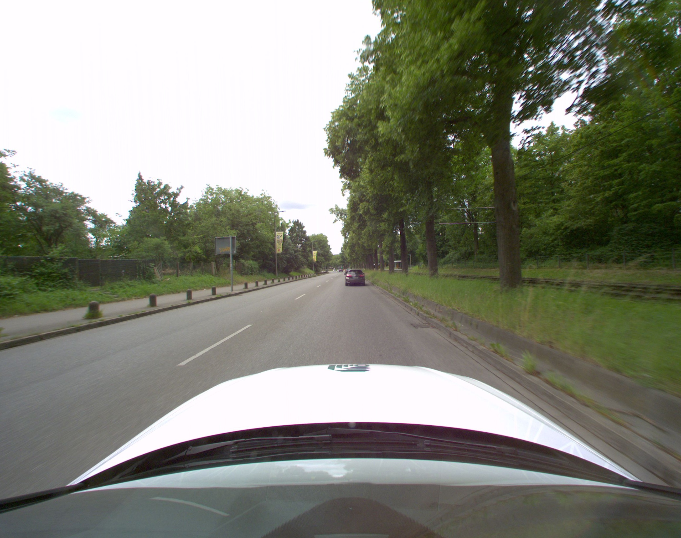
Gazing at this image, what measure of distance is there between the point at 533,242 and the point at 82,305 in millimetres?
34224

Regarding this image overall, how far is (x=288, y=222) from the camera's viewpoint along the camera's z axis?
6489 cm

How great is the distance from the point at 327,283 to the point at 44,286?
1802cm

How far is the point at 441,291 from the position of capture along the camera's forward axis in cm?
820

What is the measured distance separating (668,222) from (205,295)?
2884 centimetres

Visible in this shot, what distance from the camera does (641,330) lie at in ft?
9.49

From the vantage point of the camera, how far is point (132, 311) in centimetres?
979

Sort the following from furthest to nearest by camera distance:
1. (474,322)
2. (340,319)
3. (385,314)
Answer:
(385,314) > (340,319) > (474,322)

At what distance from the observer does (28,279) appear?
10.3 metres

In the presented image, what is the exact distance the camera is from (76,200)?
17635mm

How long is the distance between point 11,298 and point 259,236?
98.4 feet

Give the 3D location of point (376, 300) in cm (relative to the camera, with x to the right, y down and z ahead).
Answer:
(148, 154, 1199)

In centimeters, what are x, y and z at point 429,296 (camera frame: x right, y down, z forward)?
(299, 102, 909)

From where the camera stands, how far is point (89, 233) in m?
16.4

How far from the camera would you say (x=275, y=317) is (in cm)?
796

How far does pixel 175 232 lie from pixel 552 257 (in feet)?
118

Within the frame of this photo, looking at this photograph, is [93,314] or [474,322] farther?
[93,314]

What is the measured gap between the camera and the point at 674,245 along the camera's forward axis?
15022mm

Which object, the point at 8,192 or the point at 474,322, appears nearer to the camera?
the point at 474,322

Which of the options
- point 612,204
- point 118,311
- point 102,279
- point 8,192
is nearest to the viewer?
point 118,311

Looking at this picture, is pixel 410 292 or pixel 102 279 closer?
pixel 410 292

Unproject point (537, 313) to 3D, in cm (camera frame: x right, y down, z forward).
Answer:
(334, 79, 442)

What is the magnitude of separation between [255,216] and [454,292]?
38827 mm
